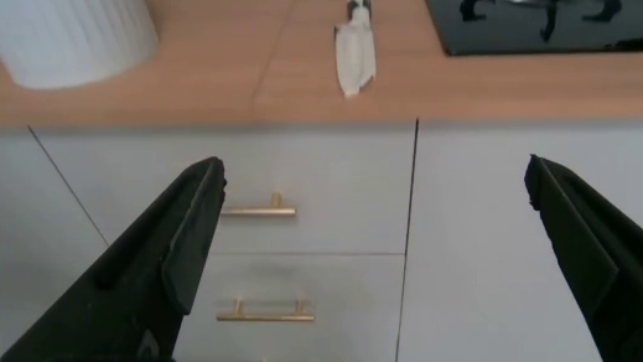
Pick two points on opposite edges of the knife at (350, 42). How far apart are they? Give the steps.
Physical size ≈ 4.2 cm
Endpoints: (335, 44), (374, 41)
Apparent size = √((374 - 335)² + (44 - 41)²) = 39 px
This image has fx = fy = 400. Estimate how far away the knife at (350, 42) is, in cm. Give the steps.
Distance from the camera = focal length × physical size / apparent size = 400 × 4.2 / 39 = 43.1 cm
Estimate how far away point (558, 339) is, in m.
0.72
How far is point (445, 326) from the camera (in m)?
0.69
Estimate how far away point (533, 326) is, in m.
0.68
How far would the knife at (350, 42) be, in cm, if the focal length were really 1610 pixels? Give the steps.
Distance from the camera = focal length × physical size / apparent size = 1610 × 4.2 / 39 = 173.4 cm
